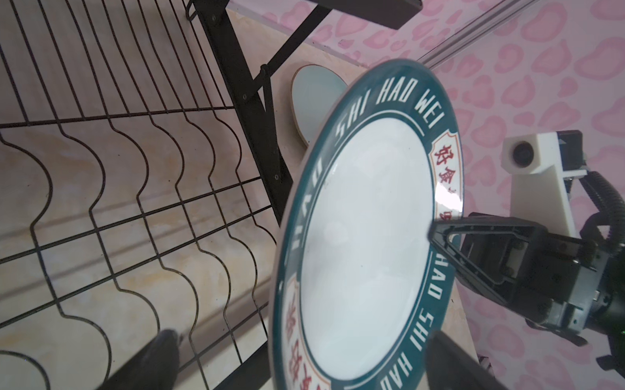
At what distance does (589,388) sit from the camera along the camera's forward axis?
0.573 meters

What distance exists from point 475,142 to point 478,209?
160 millimetres

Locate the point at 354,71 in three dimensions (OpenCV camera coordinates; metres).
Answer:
(0.095, -0.266, 0.613)

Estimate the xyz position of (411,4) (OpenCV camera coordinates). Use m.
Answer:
(0.057, -0.104, 0.156)

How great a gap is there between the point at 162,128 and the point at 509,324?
81.9 cm

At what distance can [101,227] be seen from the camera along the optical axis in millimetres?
220

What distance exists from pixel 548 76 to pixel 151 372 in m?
0.803

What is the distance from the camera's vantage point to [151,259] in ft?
0.788

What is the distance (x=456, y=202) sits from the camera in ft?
0.726

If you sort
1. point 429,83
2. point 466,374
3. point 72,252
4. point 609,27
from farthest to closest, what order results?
point 609,27 > point 72,252 > point 429,83 > point 466,374

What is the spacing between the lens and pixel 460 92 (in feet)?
2.323

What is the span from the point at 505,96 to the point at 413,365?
674mm

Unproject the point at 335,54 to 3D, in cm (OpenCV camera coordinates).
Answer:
(5.0, -29.6, 59.4)

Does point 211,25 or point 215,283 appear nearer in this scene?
point 215,283

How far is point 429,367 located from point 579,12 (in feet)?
2.543

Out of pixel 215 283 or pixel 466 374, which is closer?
pixel 466 374

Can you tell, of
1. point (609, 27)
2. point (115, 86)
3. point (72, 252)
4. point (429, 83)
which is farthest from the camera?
point (609, 27)

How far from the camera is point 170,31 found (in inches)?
12.46

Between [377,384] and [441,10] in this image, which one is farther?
[441,10]

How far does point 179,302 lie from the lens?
249mm

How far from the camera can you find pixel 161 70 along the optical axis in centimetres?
29.3

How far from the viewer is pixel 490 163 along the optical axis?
0.669 meters

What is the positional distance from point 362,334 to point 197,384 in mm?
179
